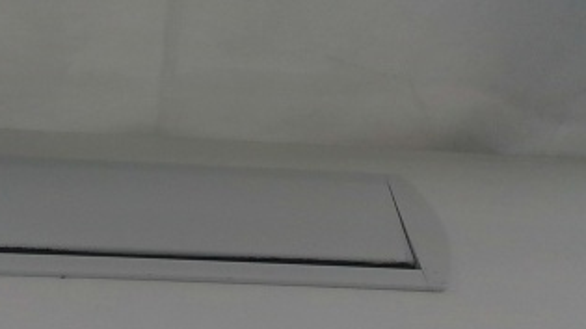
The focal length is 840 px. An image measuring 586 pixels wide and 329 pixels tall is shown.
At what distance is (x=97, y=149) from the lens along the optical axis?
0.540 m

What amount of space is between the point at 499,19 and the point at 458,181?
0.108 meters

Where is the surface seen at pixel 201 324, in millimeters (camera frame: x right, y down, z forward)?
(-43, 76, 398)

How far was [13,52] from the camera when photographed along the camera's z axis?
1.727ft

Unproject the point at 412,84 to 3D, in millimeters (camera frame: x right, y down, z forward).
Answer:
(79, -53, 565)

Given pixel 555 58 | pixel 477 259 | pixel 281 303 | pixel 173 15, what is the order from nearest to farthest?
1. pixel 281 303
2. pixel 477 259
3. pixel 173 15
4. pixel 555 58

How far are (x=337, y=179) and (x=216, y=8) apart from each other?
131 millimetres

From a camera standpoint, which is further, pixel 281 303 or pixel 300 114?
pixel 300 114

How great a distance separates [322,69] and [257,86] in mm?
44

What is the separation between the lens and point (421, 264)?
0.461 metres

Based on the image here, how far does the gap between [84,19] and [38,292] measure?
0.622ft

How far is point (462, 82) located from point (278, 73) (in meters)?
0.123

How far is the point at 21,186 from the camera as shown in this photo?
0.486 m

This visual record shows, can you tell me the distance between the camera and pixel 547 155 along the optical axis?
603mm

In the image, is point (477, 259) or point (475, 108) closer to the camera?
point (477, 259)

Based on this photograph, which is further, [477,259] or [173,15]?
[173,15]

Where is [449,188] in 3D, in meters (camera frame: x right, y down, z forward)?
(0.101, 0.016, 0.553)

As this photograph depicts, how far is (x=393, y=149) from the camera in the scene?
0.588 m

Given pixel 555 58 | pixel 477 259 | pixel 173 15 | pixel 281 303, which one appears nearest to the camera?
pixel 281 303

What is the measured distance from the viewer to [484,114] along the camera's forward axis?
0.582 metres

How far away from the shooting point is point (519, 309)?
17.30 inches

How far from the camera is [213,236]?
462mm

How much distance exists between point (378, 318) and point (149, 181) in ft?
0.555
